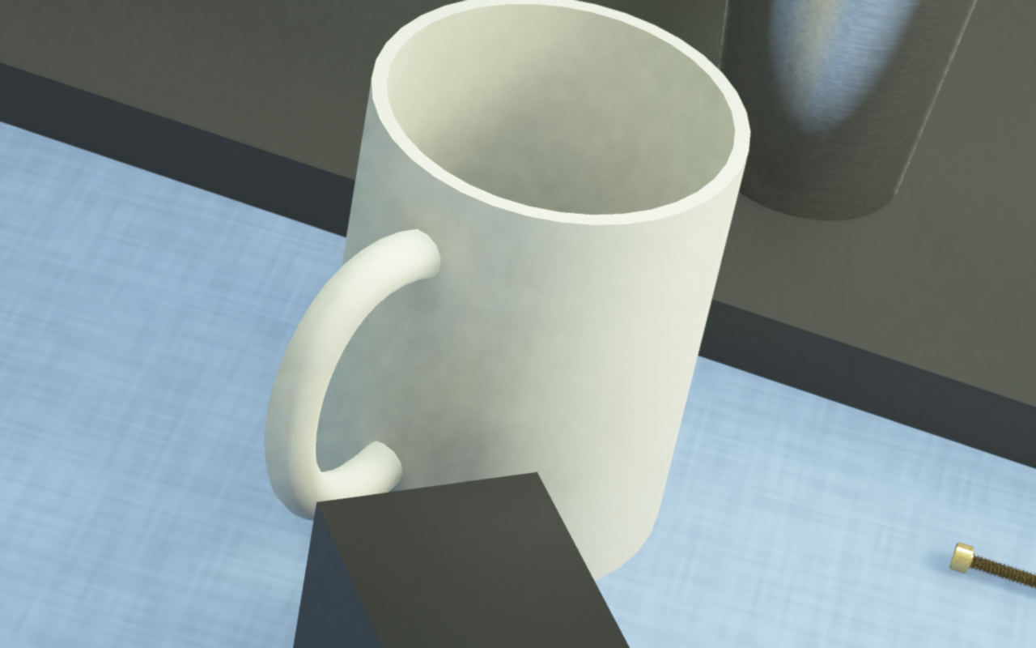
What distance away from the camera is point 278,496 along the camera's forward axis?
66.6 centimetres

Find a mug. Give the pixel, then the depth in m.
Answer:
(513, 286), 0.651 m

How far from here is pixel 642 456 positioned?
2.277 ft

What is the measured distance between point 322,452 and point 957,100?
21.2 centimetres

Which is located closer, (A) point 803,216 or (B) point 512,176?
(B) point 512,176

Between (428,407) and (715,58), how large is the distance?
0.19m

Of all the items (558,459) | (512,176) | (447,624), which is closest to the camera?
(447,624)

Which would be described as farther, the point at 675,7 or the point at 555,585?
the point at 675,7

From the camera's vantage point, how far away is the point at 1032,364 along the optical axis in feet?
2.50

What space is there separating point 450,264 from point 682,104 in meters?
0.07

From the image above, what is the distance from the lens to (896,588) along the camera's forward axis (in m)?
0.72

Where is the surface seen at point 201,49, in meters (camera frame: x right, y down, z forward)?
(-0.075, -0.065, 0.807)

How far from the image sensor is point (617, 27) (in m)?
0.70

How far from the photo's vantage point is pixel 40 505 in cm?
70.2

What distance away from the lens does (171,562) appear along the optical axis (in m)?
0.69

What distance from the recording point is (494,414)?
0.67m

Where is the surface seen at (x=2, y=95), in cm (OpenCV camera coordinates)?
(-12.1, -5.4, 79.6)

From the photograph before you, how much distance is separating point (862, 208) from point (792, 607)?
0.12 m
